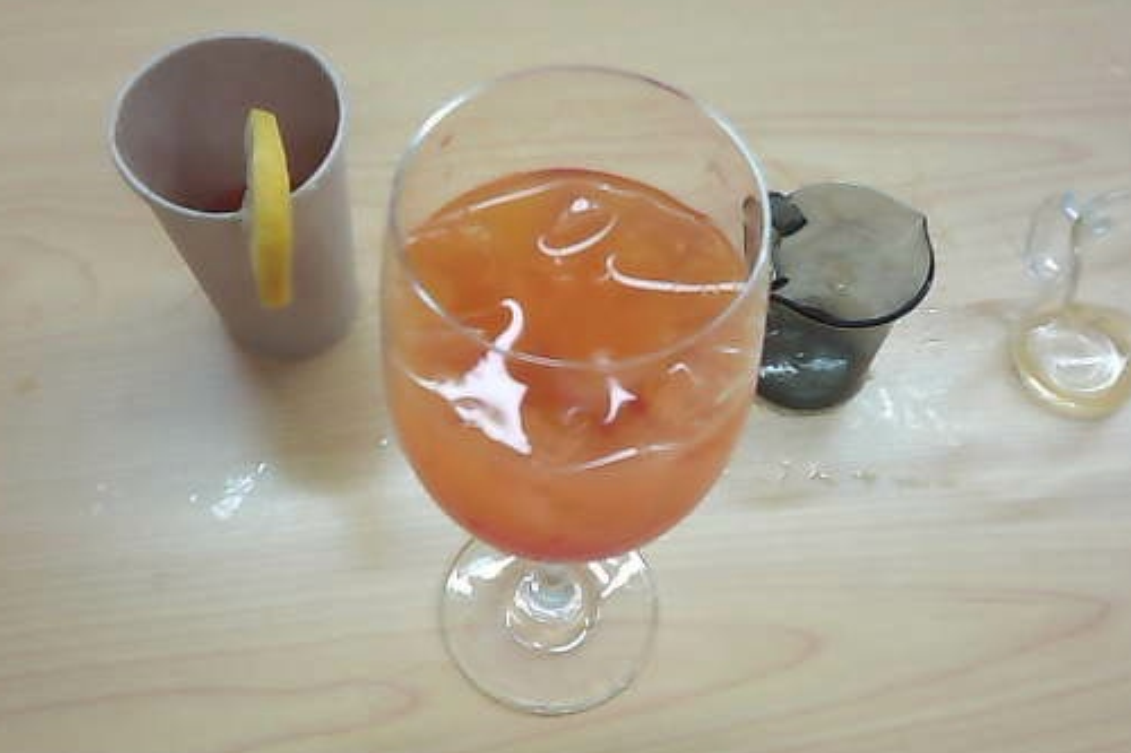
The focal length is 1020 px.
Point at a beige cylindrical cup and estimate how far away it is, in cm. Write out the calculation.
Location: (179, 118)
Edges: (222, 35), (240, 342)
Size in the image = sqrt((240 - 222)**2 + (342 - 35)**2) = 308 px
Real size ~ 10.2 cm
Depth = focal length * real size / size in the image = 1020 * 10.2 / 308 = 33.8 cm
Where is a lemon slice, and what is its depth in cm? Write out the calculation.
Location: (270, 188)
Edges: (260, 109), (274, 305)
Size in the image = sqrt((274 - 260)**2 + (305 - 109)**2) = 196 px
Real size ~ 5.3 cm
Depth = focal length * real size / size in the image = 1020 * 5.3 / 196 = 27.6 cm
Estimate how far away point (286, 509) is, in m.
0.36
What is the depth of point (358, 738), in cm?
33.2
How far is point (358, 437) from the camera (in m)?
0.38
